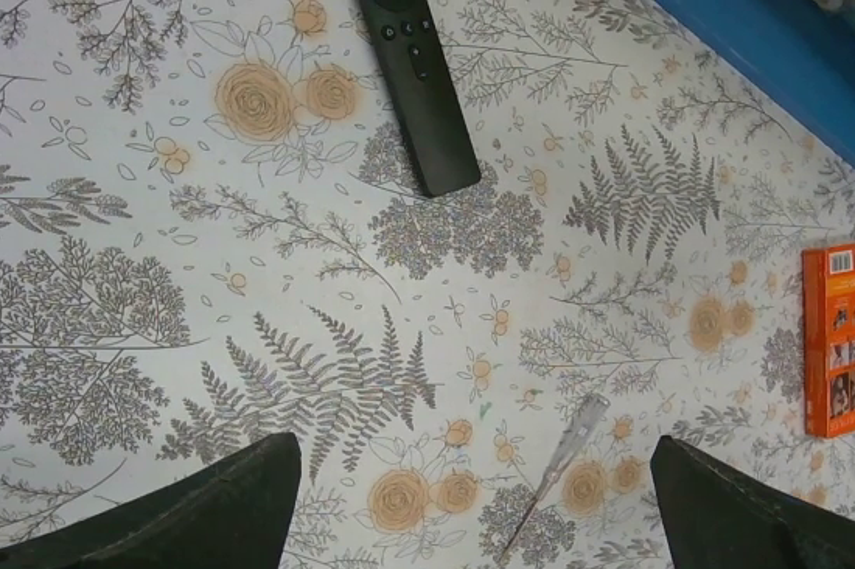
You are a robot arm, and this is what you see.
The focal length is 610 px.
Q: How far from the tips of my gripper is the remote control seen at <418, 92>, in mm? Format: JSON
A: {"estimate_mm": 266}
